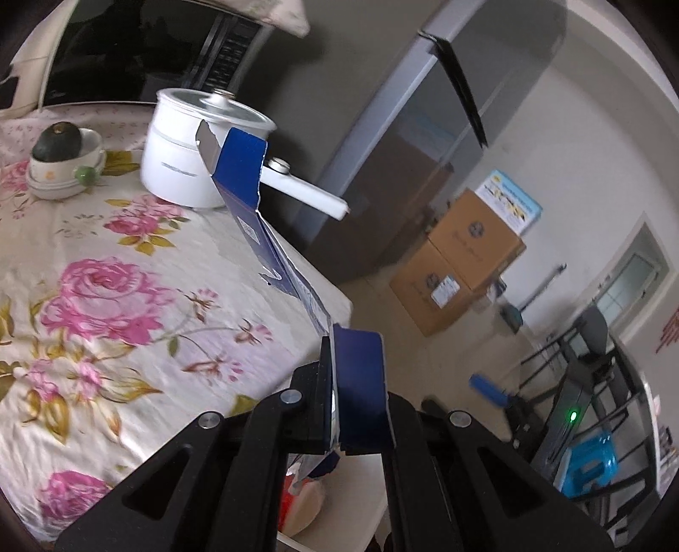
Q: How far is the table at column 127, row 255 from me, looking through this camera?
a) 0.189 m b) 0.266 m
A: b
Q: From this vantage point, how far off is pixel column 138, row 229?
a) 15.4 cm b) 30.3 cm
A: b
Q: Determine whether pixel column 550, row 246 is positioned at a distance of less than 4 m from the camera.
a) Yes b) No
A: a
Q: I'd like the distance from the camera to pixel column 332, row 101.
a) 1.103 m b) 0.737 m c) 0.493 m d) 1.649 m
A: c
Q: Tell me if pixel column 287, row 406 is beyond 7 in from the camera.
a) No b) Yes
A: a
